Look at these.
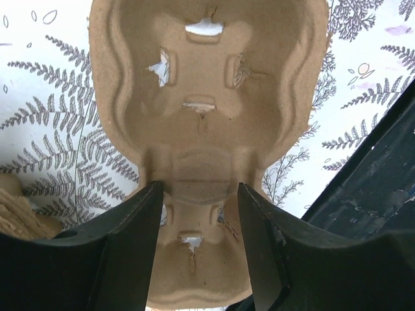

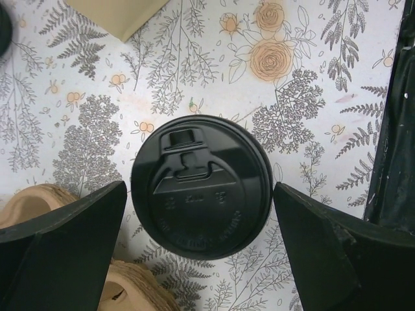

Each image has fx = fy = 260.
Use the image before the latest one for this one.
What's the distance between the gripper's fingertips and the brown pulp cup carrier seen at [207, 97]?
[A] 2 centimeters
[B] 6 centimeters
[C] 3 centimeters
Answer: B
